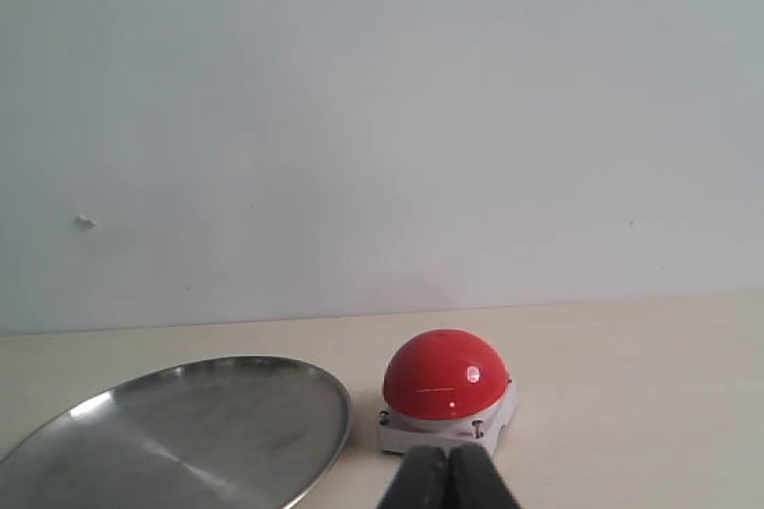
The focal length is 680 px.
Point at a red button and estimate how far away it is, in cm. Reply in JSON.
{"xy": [443, 374], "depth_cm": 46.5}
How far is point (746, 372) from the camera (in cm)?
54.4
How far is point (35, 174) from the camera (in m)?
0.696
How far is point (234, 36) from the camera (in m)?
0.611
